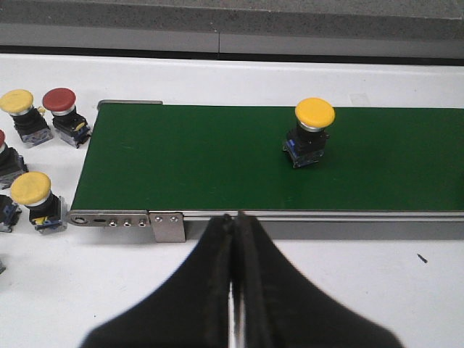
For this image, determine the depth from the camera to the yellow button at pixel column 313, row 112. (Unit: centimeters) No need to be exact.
35
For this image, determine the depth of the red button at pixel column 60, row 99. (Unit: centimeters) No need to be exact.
43
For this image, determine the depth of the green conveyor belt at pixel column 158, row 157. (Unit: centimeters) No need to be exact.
39
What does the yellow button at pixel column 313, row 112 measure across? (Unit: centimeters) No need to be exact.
4
